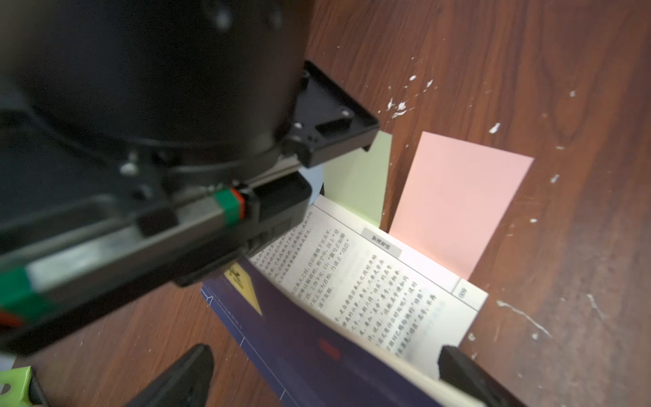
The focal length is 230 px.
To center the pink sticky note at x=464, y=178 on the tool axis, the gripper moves 89 millimetres to the right and 41 millimetres up.
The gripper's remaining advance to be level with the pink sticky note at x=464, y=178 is 76 millimetres.
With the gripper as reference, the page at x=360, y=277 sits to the right.
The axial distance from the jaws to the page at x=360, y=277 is 60 millimetres.
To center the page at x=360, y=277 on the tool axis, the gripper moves 24 millimetres to the right and 21 millimetres down.
